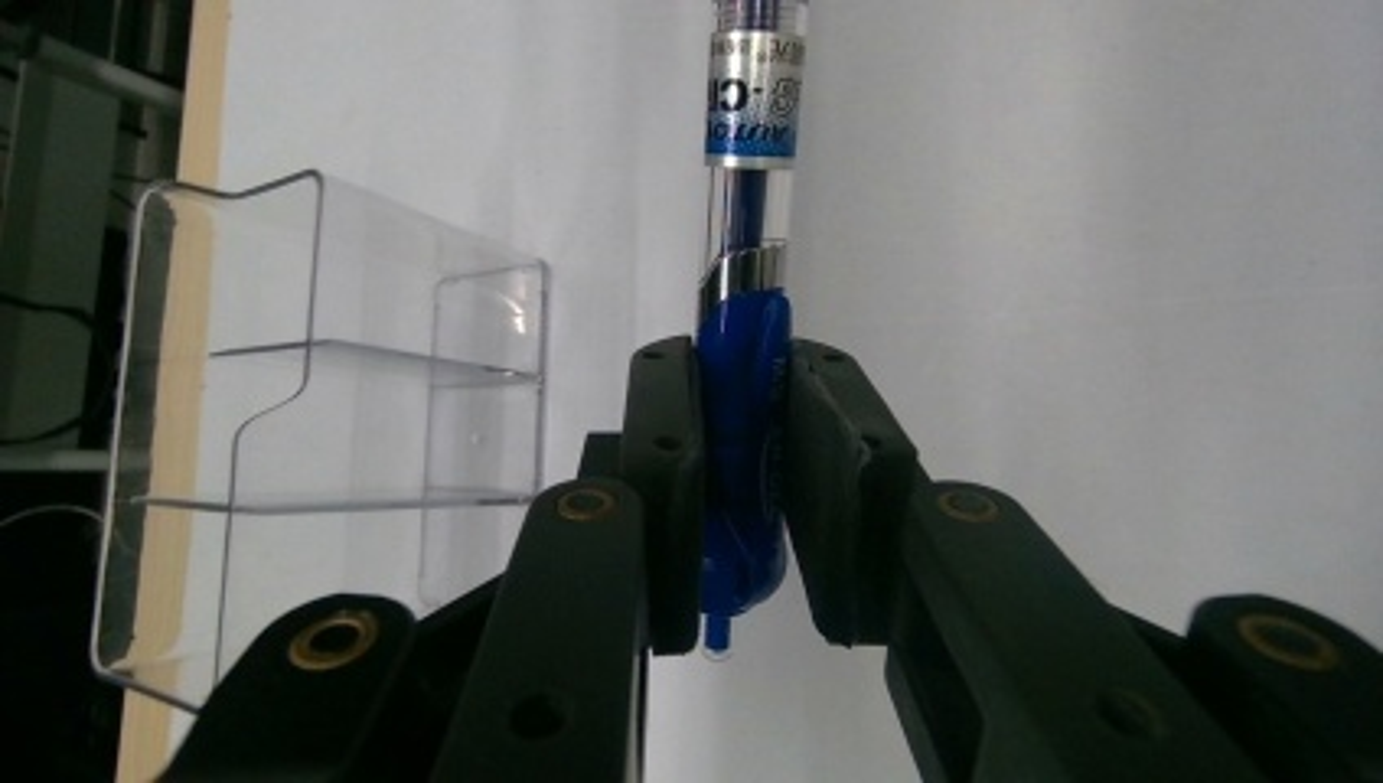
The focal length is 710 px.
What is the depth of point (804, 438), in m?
0.09
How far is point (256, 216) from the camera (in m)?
0.20
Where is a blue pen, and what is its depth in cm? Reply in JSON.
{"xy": [755, 40], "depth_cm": 7.9}
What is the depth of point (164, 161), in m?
1.72
